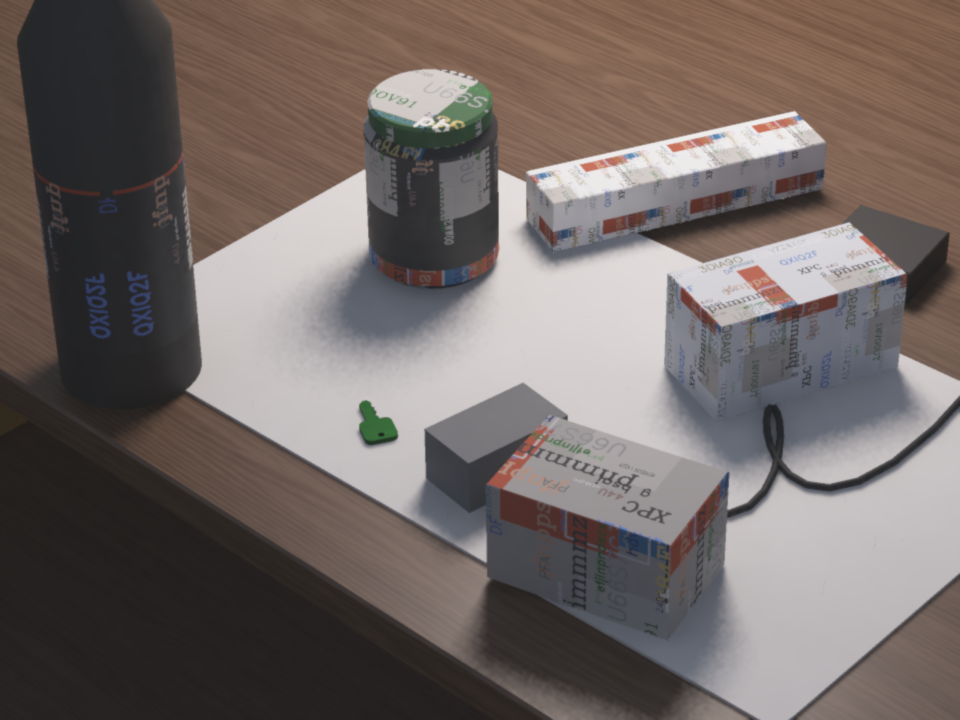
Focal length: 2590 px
Seen from the camera, of the box at column 607, row 525 and the point at column 448, row 298 the further one is the point at column 448, row 298.
The distance from the camera to the point at column 327, row 473 is 1.52 m.
The camera is separated from the jar at column 432, row 178 by 1.62 m.
The point at column 12, row 650 has a depth from the camera of 2.71 m.
Looking through the camera, the point at column 516, row 581 is about 1.43 m away.
The camera is separated from the point at column 203, row 220 by 1.75 m.
